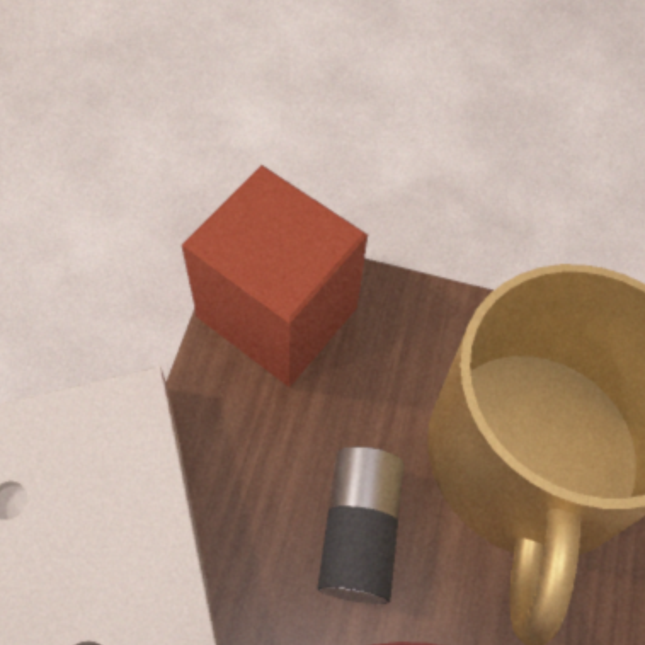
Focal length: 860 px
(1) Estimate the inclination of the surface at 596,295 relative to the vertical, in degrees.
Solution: about 0°
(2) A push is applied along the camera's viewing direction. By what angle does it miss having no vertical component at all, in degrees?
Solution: about 65°
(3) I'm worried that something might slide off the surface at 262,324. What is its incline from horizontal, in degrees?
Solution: about 90°
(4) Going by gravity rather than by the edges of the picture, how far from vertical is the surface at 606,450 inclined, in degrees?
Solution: about 90°
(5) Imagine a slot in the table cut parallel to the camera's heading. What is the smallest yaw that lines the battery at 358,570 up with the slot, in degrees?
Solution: about 4°
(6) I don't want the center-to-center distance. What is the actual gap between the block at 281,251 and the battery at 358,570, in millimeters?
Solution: about 36 mm
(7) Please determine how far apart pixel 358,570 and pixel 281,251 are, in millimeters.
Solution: about 115 mm
